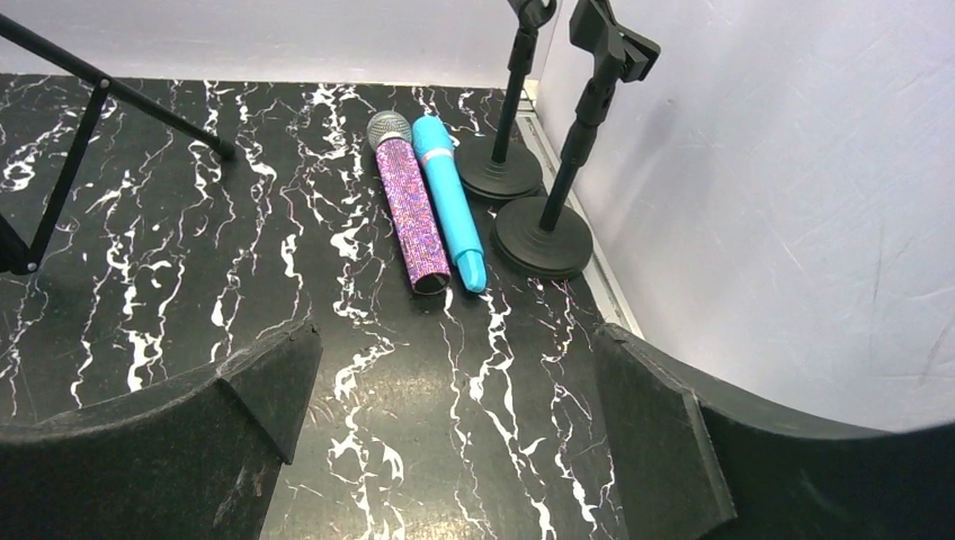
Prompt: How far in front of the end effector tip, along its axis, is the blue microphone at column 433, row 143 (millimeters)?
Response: The blue microphone at column 433, row 143 lies ahead of the gripper tips, along the gripper axis, by 378 millimeters.

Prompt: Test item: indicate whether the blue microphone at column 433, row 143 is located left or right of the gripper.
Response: Compared with the jaws, the blue microphone at column 433, row 143 is off to the left.

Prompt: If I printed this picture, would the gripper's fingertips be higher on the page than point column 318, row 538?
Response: Yes.

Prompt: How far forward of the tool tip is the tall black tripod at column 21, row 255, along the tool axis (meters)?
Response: Moving straight along its axis, the tool tip reaches the level of the tall black tripod at column 21, row 255 after 0.176 meters.

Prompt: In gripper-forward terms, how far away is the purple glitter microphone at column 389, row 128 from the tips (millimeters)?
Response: The along-axis distance from the fingertips to the purple glitter microphone at column 389, row 128 works out to 388 millimeters.

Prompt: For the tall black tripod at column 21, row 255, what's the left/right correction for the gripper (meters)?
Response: Centering the tool tip on the tall black tripod at column 21, row 255 calls for a sideways translation of 0.346 meters to the left.

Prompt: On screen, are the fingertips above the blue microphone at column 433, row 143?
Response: No.

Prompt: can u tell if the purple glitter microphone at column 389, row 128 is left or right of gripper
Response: Aligning the TCP with the purple glitter microphone at column 389, row 128 requires a shift to the left.

